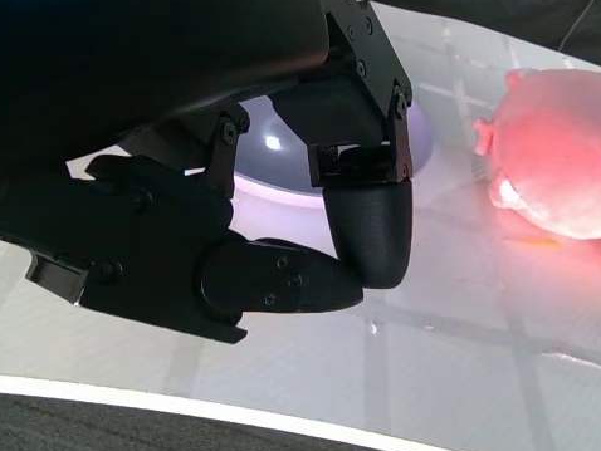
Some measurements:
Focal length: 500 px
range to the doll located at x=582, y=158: 29.3 cm.
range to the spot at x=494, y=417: 24.2 cm.
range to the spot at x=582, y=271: 33.7 cm.
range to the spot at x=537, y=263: 33.1 cm.
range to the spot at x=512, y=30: 89.7 cm.
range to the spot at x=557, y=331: 29.2 cm.
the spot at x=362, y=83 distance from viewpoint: 11.3 cm.
